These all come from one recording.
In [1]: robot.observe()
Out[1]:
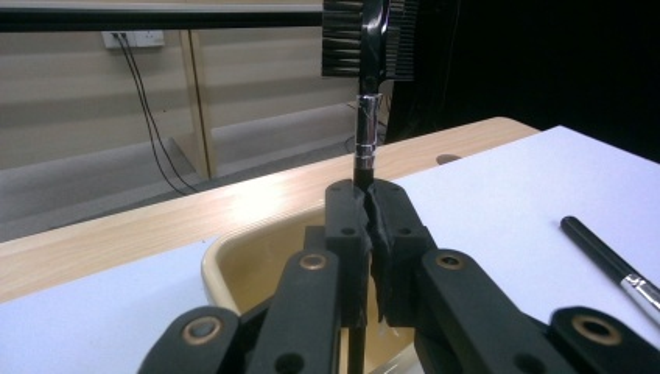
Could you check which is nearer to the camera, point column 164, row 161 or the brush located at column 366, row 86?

the brush located at column 366, row 86

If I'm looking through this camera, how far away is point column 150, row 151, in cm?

151.2 cm

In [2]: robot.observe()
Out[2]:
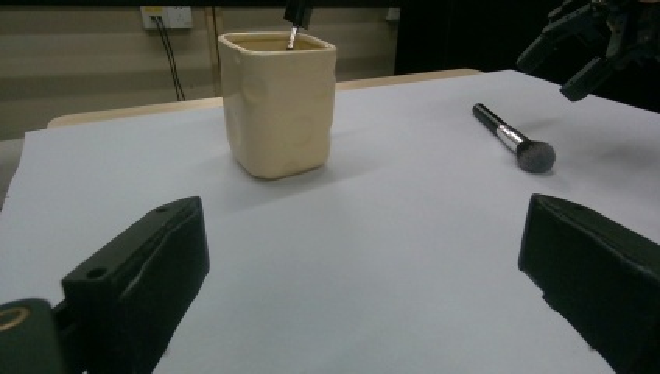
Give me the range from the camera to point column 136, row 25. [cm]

121.7 cm

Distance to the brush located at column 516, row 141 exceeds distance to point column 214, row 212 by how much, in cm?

10.8 cm

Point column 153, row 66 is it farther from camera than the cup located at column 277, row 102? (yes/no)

yes

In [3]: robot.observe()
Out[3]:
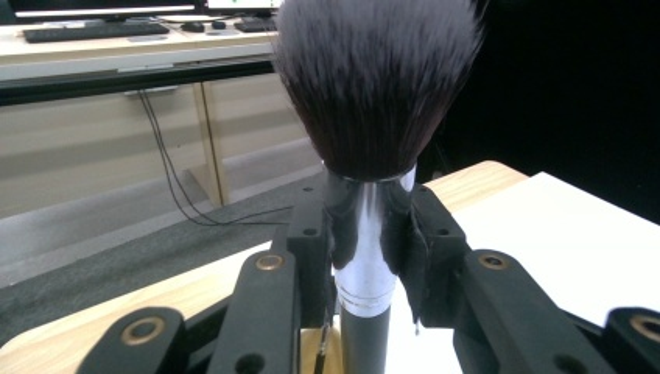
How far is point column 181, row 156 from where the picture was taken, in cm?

135.5 cm

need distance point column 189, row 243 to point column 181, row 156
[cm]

36.4 cm

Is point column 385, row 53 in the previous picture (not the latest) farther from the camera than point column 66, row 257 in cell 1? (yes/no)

yes

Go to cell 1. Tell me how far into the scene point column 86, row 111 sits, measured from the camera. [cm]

109.3 cm

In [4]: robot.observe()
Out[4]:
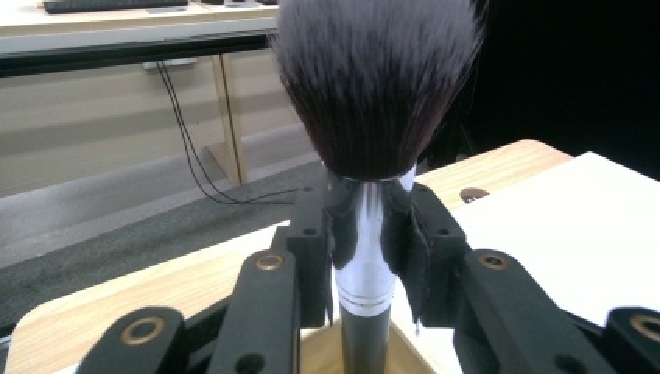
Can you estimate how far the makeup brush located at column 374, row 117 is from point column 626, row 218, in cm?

51.9 cm

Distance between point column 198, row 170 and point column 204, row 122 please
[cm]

34.6 cm

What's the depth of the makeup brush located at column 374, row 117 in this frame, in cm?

6.8 cm

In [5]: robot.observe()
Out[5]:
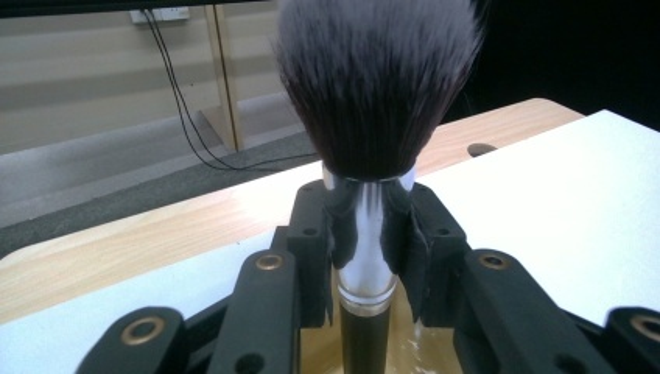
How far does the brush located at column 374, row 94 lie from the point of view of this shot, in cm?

6.5 cm

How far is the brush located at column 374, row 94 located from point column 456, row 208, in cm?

30.9 cm

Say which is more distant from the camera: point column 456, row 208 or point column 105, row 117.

point column 105, row 117

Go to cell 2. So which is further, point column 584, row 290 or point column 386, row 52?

point column 386, row 52

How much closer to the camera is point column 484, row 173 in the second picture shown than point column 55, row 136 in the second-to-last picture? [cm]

73.1 cm

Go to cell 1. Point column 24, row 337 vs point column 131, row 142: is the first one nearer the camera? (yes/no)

yes

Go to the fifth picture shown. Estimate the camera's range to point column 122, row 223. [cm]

33.7 cm

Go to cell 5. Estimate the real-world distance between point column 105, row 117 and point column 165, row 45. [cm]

32.4 cm

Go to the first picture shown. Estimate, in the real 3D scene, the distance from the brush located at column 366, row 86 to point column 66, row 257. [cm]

31.3 cm

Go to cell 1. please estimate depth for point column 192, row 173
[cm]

152.9 cm

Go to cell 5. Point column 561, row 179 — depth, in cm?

39.1 cm

